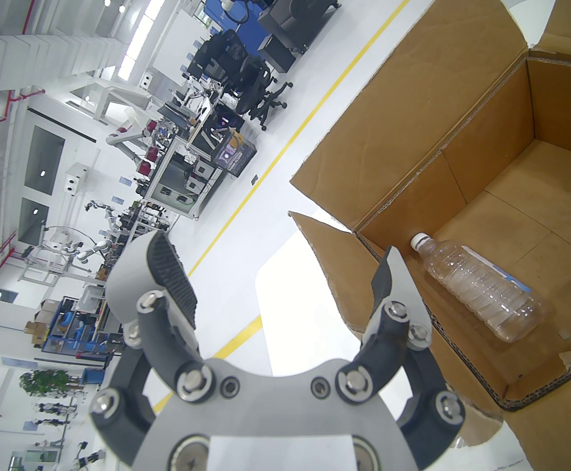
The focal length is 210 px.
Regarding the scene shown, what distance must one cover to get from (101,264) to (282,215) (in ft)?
17.155

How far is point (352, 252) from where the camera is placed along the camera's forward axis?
26.0 centimetres

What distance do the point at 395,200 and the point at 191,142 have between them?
9.723 feet

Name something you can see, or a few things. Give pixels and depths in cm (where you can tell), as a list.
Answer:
- box (402,111): 24.9 cm
- bottle (482,291)

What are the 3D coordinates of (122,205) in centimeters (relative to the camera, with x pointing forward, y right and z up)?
(574.6, -433.5, 90.0)

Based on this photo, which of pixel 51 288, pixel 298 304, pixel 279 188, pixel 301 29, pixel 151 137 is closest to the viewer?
pixel 298 304

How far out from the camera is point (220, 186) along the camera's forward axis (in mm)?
3405

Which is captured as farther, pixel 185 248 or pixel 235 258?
pixel 185 248

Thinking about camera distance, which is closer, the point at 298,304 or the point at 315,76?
the point at 298,304

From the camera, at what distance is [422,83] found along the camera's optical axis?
235mm

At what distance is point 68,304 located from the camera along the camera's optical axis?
16.525 ft

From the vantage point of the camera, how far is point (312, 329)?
49.4 centimetres

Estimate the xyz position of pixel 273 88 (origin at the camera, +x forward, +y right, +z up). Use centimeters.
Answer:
(320.9, -7.8, 230.8)

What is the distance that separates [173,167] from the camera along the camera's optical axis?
3481 mm

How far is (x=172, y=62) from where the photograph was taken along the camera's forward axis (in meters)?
4.963

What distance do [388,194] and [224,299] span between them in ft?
6.438

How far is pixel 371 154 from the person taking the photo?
0.891 ft

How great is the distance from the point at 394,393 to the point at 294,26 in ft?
12.389
